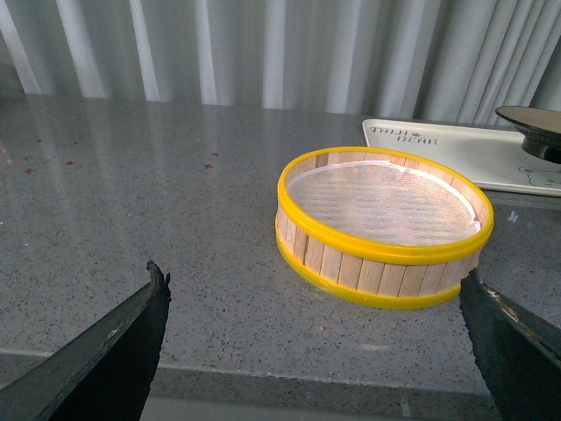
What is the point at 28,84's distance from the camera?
80.9 centimetres

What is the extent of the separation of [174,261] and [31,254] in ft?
0.474

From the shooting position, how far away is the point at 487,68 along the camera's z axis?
719 millimetres

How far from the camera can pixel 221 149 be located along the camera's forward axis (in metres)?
0.598

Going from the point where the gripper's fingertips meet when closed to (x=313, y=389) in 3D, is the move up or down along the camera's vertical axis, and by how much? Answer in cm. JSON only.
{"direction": "down", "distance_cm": 10.5}

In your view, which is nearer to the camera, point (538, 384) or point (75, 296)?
point (538, 384)

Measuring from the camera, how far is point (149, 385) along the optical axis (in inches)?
3.46

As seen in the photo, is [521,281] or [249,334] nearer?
[249,334]

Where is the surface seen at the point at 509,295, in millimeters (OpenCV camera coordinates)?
(222, 76, 335)

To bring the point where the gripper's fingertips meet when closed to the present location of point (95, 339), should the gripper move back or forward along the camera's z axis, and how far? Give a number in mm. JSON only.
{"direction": "back", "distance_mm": 31}

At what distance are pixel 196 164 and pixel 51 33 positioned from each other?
0.560 metres

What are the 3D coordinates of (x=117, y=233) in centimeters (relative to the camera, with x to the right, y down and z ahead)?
(-17.8, 1.9, 38.3)

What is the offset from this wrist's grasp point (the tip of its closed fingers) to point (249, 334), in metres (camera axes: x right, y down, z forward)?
(-0.033, 0.073, 0.177)

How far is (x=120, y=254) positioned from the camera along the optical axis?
354mm

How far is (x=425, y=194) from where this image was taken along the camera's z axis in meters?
0.423

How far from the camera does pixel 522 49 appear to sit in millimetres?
701

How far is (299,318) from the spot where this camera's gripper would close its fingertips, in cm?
20.4

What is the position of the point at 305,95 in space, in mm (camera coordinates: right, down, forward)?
(59, -280, 810)

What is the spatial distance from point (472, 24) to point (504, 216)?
0.440m

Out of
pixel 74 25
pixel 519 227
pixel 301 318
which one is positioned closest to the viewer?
pixel 301 318

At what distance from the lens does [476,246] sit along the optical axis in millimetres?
299

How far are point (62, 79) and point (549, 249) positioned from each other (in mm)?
1010

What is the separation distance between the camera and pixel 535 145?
0.456 meters

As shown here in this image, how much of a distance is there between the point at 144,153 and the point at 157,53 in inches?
12.71

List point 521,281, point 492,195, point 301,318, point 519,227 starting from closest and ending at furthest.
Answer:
1. point 301,318
2. point 521,281
3. point 519,227
4. point 492,195

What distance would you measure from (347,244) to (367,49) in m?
0.596
